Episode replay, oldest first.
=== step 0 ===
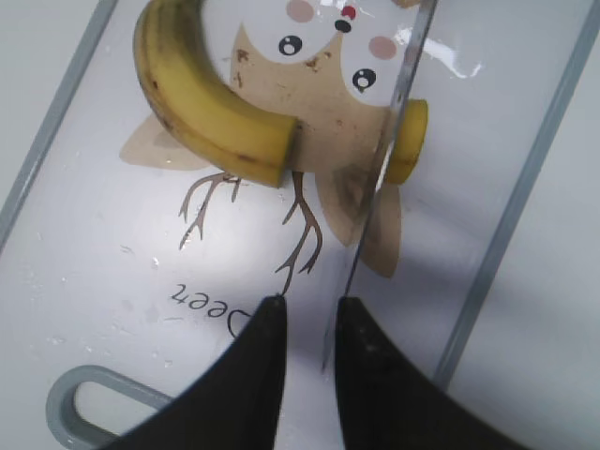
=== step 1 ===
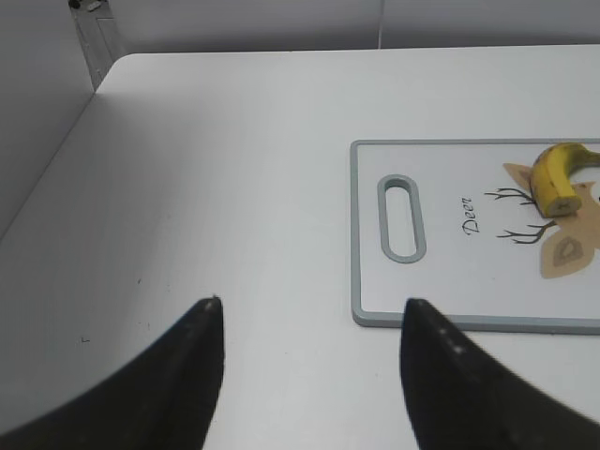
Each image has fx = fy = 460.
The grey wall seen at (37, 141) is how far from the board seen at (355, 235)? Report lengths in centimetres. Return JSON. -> {"answer_cm": 37}
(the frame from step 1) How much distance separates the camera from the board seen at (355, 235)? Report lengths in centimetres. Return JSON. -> {"answer_cm": 44}
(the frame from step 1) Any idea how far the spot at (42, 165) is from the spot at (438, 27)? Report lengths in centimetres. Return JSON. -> {"answer_cm": 55}
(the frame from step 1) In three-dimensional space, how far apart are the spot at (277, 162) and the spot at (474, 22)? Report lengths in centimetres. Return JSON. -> {"answer_cm": 37}
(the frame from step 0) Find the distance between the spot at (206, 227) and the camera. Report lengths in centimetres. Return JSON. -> {"answer_cm": 22}
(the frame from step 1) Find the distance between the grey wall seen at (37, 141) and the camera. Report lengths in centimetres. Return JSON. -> {"answer_cm": 52}
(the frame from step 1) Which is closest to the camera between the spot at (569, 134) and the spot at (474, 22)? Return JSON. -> {"answer": "spot at (569, 134)"}
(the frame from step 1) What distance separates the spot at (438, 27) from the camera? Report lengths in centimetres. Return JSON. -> {"answer_cm": 66}
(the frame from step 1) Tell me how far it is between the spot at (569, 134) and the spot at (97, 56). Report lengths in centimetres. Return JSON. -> {"answer_cm": 65}
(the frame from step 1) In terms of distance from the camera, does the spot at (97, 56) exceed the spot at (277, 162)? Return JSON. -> {"answer": true}
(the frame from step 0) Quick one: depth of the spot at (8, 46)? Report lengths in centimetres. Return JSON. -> {"answer_cm": 22}
